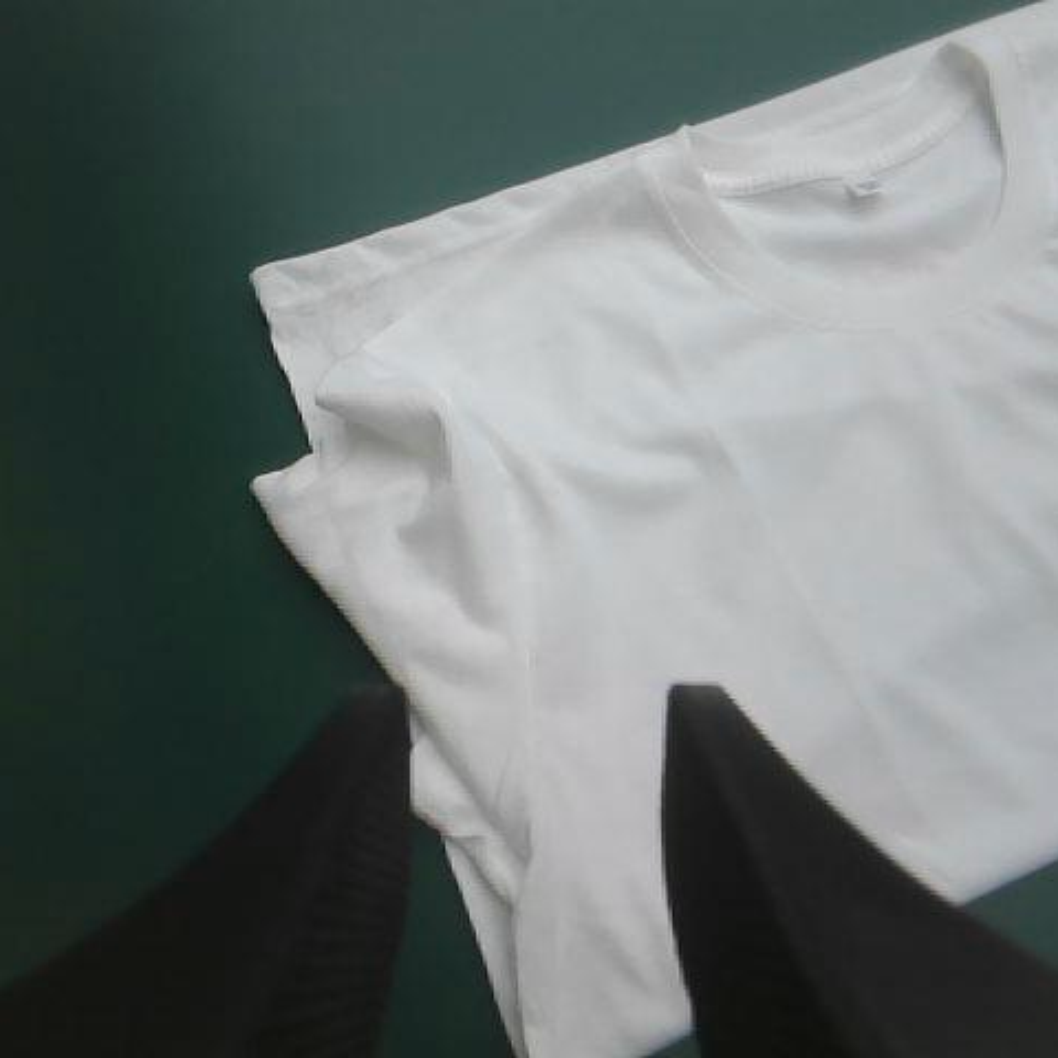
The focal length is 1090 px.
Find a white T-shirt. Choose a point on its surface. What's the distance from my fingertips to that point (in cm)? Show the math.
Where the fingertips would meet: at (547, 761), depth ≈ 12.0 cm
White T-shirt: at (829, 406), depth ≈ 44.0 cm
Forward = object depth - fingertip depth = 44.0 - 12.0 = 32.0 cm
Right of the fingertips ≈ 11.8 cm
Down from the fingertips ≈ -5.9 cm
Total distance = √(forward² + right² + down²) = √(32.0² + 11.8² + (-5.9)²) = 34.6 cm
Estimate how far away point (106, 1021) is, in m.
0.061
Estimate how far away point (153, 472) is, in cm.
43.7
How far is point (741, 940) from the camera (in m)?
0.084
